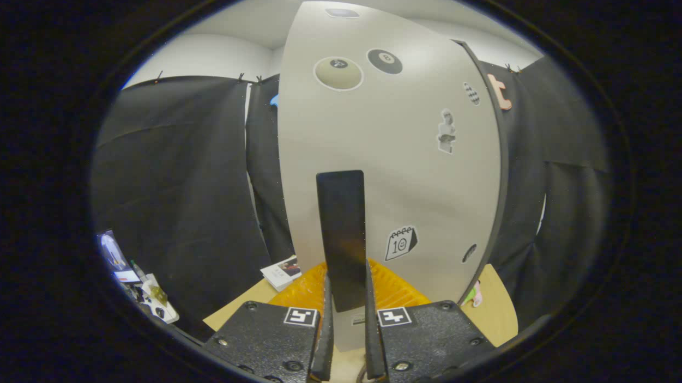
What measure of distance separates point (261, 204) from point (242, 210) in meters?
0.132

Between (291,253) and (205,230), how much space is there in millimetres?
522

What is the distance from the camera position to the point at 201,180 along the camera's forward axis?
0.737 meters

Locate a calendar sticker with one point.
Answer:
(400, 243)

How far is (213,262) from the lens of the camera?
2.452 ft

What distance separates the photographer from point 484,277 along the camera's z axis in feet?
1.847

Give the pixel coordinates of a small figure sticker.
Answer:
(446, 130)

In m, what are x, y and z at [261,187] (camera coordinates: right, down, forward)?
(-0.438, -0.027, 0.917)

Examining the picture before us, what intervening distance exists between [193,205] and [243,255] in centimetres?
45.0

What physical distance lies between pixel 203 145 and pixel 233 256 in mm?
742

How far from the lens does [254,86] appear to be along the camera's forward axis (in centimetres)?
87.9

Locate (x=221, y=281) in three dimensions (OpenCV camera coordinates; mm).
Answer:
(-727, 603, 754)

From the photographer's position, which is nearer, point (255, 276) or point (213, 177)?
point (213, 177)

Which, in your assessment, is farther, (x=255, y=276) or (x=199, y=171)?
(x=255, y=276)

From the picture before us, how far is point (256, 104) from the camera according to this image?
0.886 metres

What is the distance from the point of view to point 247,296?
23.35 inches

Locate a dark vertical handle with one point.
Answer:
(342, 234)

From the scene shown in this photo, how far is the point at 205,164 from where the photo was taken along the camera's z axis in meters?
0.748

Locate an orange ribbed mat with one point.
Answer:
(393, 289)

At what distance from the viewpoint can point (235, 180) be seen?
89.1 cm
